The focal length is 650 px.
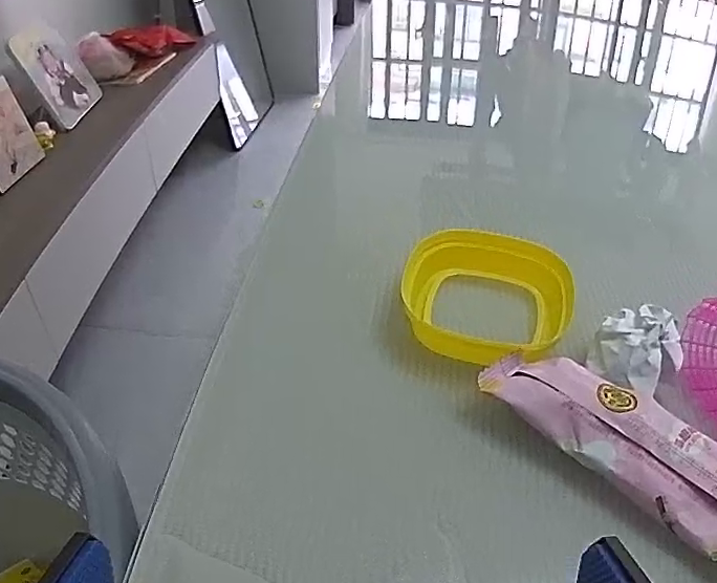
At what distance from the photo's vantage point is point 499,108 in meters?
0.46

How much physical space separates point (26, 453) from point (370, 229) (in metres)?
0.22

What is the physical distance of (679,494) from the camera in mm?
193

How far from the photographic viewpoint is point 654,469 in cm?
20.0

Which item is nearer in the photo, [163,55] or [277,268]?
[277,268]

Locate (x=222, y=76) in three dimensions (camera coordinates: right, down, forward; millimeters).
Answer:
(-421, -687, 1926)

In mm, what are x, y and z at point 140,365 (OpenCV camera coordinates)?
(-446, 146, 1261)

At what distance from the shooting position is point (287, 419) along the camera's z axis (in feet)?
0.78

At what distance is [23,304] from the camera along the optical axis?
903 mm

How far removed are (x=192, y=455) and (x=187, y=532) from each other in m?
0.03

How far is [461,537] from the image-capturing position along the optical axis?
199 mm

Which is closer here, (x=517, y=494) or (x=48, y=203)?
(x=517, y=494)

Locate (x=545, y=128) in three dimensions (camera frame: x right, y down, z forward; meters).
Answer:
(0.134, -0.120, 0.442)

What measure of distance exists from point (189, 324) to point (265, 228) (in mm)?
1082

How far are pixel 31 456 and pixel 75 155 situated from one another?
3.386 ft

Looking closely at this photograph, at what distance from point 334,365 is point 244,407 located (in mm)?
41

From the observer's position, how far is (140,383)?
1.22m

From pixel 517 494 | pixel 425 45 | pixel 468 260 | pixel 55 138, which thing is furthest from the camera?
pixel 55 138

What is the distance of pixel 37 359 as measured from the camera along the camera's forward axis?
3.120 feet

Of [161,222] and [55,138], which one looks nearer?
[55,138]

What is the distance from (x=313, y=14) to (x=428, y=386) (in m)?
2.25

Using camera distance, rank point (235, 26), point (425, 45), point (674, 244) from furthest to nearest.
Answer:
point (235, 26)
point (425, 45)
point (674, 244)

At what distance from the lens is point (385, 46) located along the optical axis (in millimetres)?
567
